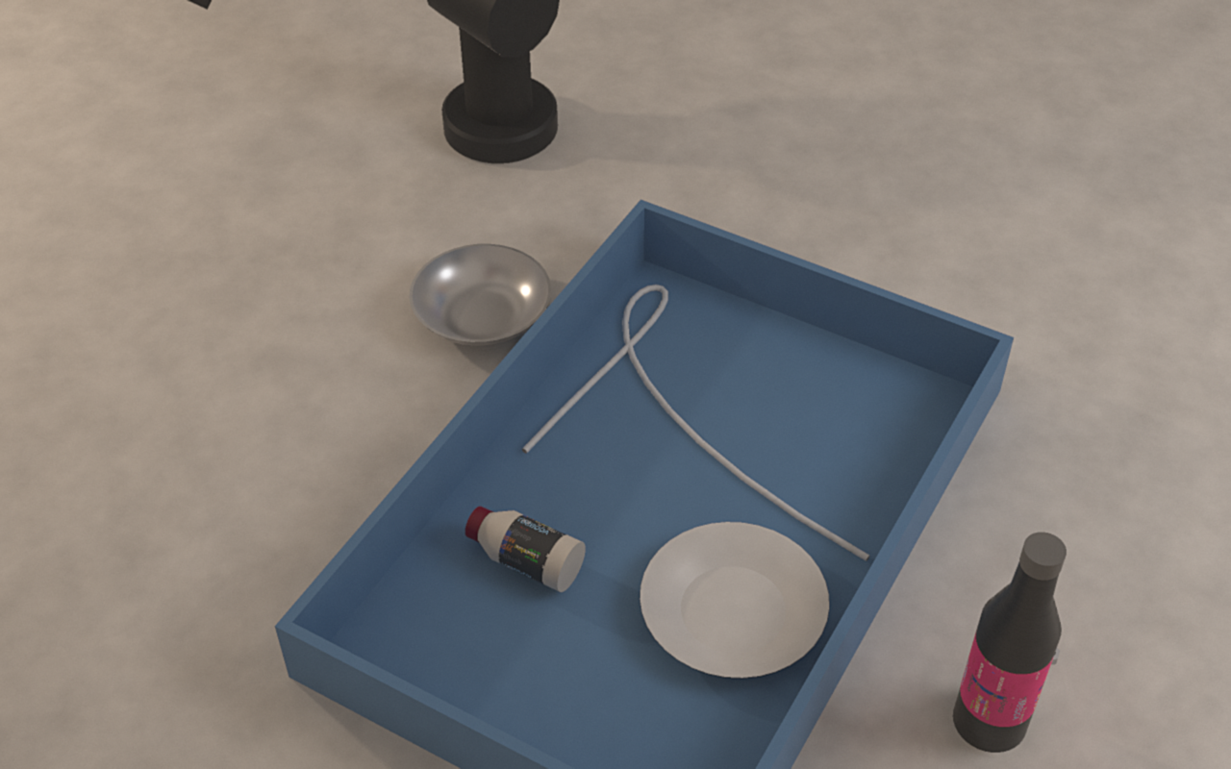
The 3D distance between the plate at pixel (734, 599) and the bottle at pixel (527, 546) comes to 0.18m.
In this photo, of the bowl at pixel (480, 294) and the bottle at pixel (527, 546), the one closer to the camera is the bottle.
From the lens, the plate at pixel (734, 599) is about 1.37m away.
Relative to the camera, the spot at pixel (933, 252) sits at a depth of 1.68m.
